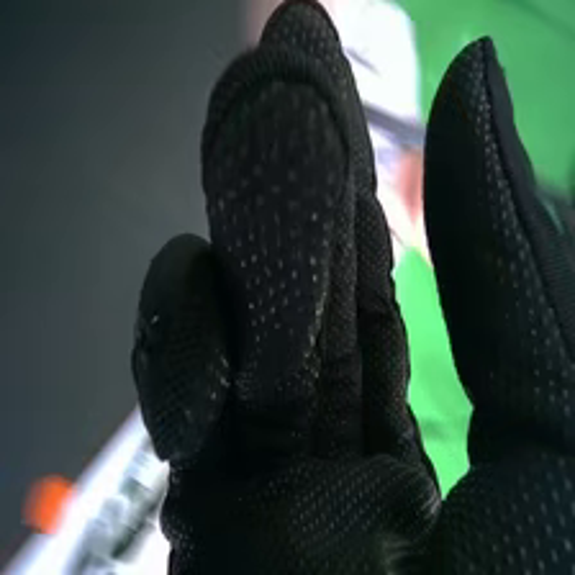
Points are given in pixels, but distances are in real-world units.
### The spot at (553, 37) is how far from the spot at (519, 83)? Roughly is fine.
13 centimetres

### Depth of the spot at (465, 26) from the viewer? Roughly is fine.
105 centimetres

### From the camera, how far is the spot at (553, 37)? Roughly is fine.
101 centimetres

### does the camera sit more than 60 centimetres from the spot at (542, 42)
yes

